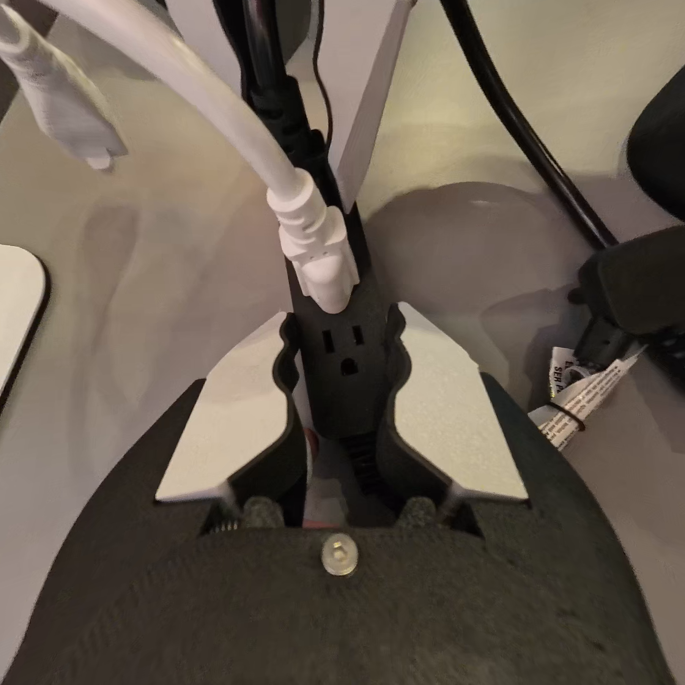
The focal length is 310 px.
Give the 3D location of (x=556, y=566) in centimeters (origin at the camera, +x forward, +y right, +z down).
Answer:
(5.1, 3.6, 3.7)

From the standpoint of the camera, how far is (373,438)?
0.123 meters

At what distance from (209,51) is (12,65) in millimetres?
77

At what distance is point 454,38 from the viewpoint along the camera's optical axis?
19.7 cm

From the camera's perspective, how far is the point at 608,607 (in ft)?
0.153

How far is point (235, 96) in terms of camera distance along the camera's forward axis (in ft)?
0.214

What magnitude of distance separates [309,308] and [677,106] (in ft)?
0.710

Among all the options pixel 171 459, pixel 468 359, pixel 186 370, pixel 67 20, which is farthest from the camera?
pixel 67 20

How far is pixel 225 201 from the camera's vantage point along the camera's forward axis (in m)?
0.177

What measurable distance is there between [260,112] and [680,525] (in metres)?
0.224

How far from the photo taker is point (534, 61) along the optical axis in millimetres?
189

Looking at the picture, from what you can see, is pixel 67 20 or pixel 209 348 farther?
pixel 67 20

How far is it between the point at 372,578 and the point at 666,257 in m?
0.140

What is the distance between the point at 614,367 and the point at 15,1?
455 mm

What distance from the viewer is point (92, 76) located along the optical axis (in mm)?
207

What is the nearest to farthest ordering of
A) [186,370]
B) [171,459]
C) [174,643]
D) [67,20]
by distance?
[174,643] < [171,459] < [186,370] < [67,20]

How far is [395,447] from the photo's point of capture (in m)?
0.070

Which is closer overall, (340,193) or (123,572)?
(123,572)

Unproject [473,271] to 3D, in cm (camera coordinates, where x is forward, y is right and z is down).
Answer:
(15.9, 6.8, -3.7)

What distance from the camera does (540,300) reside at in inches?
6.02

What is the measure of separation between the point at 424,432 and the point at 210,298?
135mm

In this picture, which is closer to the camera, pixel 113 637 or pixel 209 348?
pixel 113 637

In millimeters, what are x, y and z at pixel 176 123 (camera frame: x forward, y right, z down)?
(193, -106, -139)
